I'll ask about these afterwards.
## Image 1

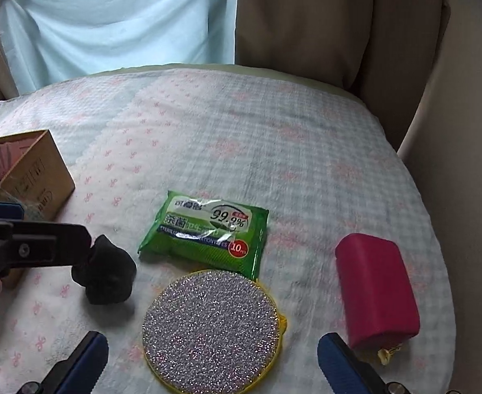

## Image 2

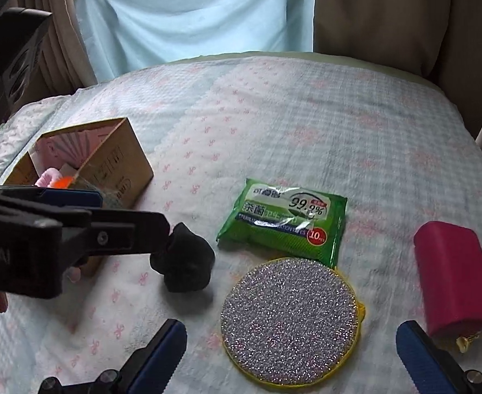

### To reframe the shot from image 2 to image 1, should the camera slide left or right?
right

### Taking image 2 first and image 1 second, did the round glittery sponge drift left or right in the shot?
left

